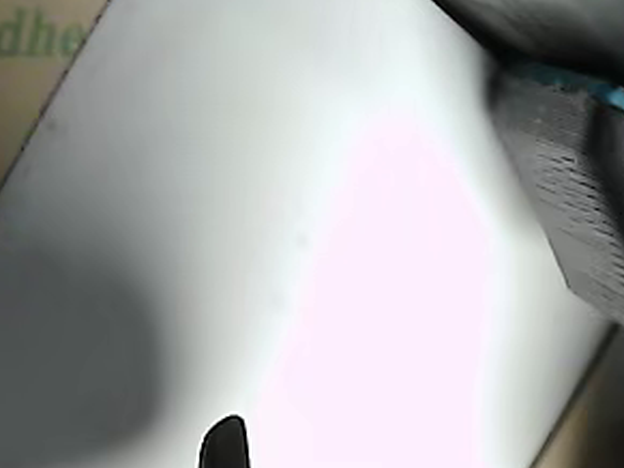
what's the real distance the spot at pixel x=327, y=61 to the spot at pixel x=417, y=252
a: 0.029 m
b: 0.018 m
a
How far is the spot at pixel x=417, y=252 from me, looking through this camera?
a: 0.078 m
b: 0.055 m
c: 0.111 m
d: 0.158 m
d
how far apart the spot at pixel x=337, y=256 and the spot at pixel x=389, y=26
0.024 m
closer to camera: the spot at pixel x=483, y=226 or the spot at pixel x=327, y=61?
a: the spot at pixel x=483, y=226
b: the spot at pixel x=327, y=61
b
